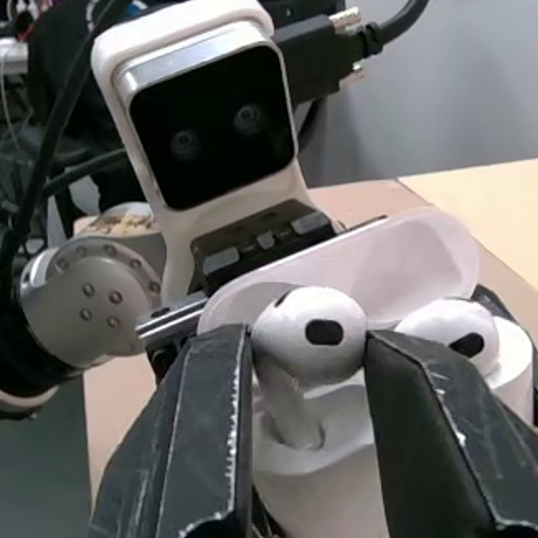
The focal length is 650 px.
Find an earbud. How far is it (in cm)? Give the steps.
Location: (461, 324)
Edge pixels: (421, 308), (499, 349)
Size in the image = √((499 - 421)² + (349 - 308)²) = 88 px
True size ≈ 1.5 cm
Distance = focal length × true size / size in the image = 650 × 1.5 / 88 = 11.1 cm
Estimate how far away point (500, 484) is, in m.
0.062
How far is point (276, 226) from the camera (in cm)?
18.8
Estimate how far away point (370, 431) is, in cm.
11.5
